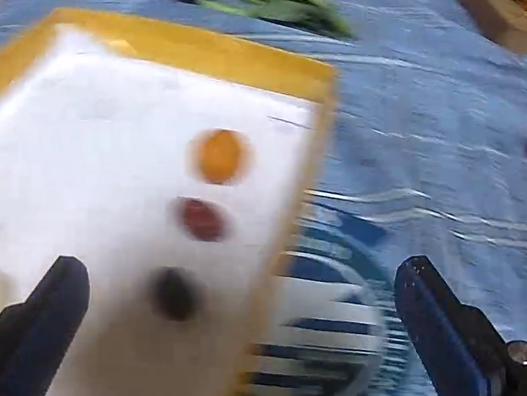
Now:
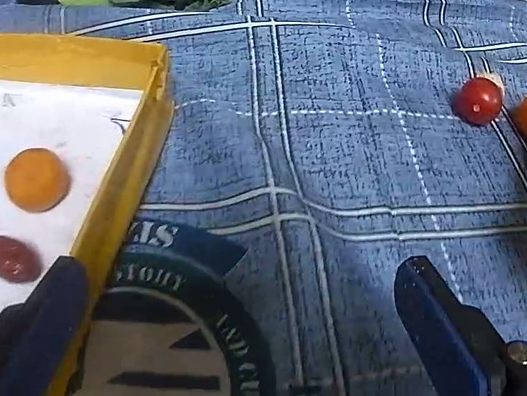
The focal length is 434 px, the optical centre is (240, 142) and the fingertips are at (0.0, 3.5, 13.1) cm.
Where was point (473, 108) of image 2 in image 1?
out of view
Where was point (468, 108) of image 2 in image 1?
out of view
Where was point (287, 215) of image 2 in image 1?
[423, 213]
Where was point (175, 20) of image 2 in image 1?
[319, 43]
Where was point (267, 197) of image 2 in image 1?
[406, 199]
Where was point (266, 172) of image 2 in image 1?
[404, 180]
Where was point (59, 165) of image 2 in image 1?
[244, 147]
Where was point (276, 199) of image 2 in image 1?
[414, 200]
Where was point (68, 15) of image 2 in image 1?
[217, 18]
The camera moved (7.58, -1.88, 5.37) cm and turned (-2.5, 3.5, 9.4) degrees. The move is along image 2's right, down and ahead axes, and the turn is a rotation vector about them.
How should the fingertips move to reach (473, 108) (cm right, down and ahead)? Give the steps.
In image 1: out of view, so can't triangulate
Depth by eye ≈ 23.6 cm
Right of the camera ≈ 14.2 cm
Down from the camera ≈ -2.1 cm
From the fingertips = (right, down, depth) - fingertips = (14.2, -2.1, 23.6) - (0.0, 3.5, 13.1) = (14.2, -5.6, 10.5) cm
Is that point where the fingertips would close? no
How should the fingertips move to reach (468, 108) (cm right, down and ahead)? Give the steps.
In image 1: out of view, so can't triangulate
Depth by eye ≈ 23.9 cm
Right of the camera ≈ 14.0 cm
Down from the camera ≈ -2.1 cm
From the fingertips = (right, down, depth) - fingertips = (14.0, -2.1, 23.9) - (0.0, 3.5, 13.1) = (14.0, -5.6, 10.8) cm
Is that point where the fingertips would close? no
